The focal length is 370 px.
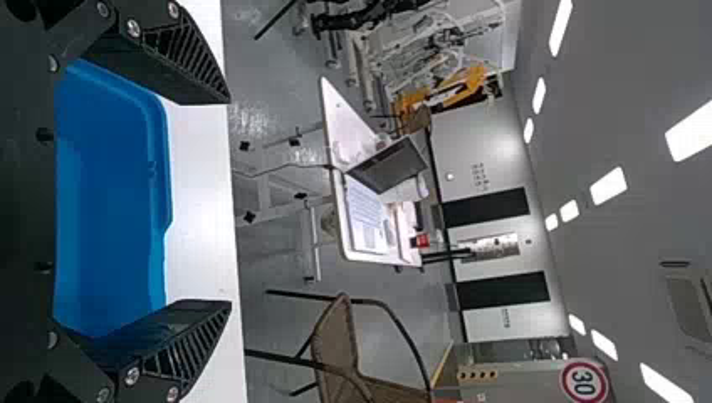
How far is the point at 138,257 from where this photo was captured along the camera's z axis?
0.956ft

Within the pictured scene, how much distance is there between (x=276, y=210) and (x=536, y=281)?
354.96 inches

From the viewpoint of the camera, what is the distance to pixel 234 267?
1.602 ft

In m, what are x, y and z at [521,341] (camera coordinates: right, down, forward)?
(3.846, 3.425, 8.737)

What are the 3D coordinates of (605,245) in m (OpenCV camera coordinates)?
(3.464, 0.658, 5.147)

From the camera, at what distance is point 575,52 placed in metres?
4.835

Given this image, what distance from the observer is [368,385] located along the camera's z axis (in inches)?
62.80

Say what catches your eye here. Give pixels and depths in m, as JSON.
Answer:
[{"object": "round red-rimmed sign", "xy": [585, 382], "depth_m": 3.849}]

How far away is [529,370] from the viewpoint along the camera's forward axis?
6.837 m

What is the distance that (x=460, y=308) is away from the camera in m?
9.276

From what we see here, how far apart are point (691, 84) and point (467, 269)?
708.4 cm

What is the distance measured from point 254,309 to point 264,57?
1.549 m

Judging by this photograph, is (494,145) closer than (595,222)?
No

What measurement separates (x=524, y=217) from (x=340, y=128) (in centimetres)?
833.8

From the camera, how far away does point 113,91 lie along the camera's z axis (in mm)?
286

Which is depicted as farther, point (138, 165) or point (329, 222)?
point (329, 222)

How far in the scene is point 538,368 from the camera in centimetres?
679.9

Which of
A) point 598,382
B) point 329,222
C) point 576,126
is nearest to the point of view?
point 329,222
